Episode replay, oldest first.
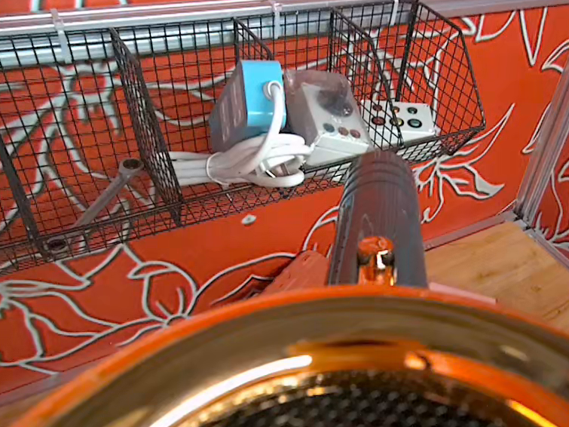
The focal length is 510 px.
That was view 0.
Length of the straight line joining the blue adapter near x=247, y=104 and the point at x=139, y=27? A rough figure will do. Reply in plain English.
approx 0.16 meters
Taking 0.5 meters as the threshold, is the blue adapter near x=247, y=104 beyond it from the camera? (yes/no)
no
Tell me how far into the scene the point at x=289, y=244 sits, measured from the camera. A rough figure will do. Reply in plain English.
Around 0.76 meters.
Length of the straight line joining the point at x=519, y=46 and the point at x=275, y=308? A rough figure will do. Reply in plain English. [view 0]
Somewhere around 0.80 meters.
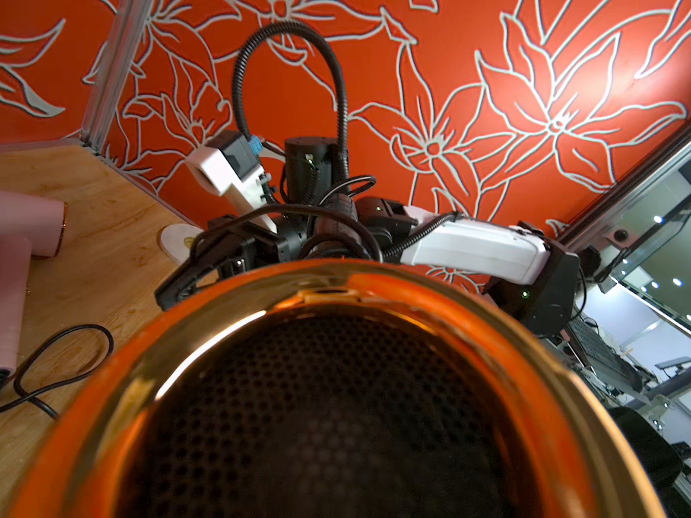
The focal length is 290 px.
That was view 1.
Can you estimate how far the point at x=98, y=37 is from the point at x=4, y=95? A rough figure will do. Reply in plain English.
It comes to 0.19 meters.
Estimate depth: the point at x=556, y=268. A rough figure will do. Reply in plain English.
0.37 meters.
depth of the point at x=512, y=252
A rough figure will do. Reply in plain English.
About 0.37 meters.
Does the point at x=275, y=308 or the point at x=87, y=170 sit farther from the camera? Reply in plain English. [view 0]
The point at x=87, y=170 is the more distant one.
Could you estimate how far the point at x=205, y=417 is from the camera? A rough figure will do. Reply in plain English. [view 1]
About 0.06 meters from the camera.
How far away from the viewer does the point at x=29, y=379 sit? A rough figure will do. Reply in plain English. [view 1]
Around 0.30 meters.
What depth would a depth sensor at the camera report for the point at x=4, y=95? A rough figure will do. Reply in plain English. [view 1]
About 0.44 meters.
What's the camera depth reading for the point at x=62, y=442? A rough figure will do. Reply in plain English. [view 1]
Roughly 0.05 meters from the viewpoint.
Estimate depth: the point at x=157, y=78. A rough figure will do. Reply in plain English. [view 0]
The point at x=157, y=78 sits about 0.54 meters away.
